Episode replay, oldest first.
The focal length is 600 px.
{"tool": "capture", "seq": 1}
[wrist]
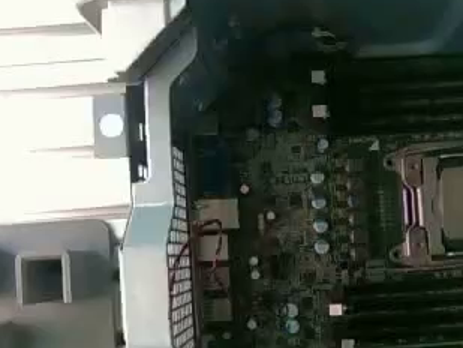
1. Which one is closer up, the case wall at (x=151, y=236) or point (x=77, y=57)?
The closer one is the case wall at (x=151, y=236).
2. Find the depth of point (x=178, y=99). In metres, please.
0.262 metres from the camera.
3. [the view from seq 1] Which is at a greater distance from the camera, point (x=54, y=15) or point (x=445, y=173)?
The more distant is point (x=54, y=15).
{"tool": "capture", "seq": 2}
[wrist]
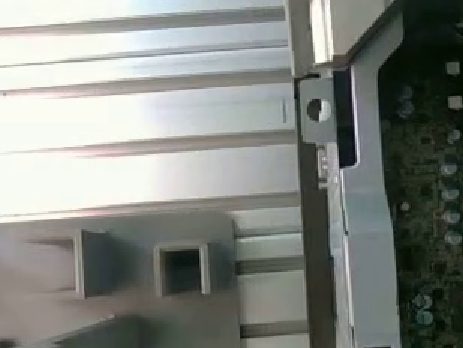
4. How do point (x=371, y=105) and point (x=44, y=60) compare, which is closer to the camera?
Looks like point (x=371, y=105).
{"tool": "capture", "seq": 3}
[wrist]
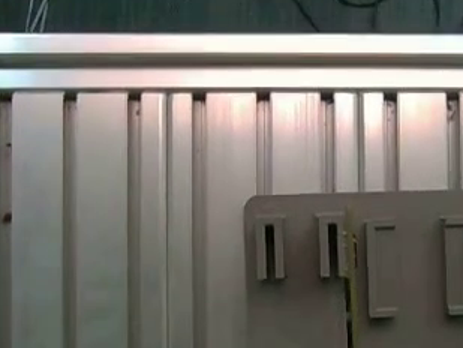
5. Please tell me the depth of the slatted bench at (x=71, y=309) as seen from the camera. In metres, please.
Roughly 0.378 metres from the viewpoint.
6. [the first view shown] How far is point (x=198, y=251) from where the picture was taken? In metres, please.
The camera is 0.331 metres from point (x=198, y=251).
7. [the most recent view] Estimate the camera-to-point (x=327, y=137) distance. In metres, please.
0.375 metres, roughly.
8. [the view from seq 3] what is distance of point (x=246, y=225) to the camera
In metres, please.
Point (x=246, y=225) sits about 0.362 metres away.
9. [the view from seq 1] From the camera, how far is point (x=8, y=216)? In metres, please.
Maybe 0.397 metres.
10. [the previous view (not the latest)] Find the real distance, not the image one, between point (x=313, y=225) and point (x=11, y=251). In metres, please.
Best guess: 0.187 metres.
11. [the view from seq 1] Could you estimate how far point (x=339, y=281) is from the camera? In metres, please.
Approximately 0.347 metres.
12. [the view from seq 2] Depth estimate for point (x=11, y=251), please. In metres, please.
Around 0.385 metres.
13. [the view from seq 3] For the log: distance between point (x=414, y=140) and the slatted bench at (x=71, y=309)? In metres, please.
My estimate is 0.238 metres.
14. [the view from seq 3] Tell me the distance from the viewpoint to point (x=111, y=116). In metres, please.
I'd estimate 0.388 metres.
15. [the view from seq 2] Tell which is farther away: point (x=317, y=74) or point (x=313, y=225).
Point (x=313, y=225) is further away.
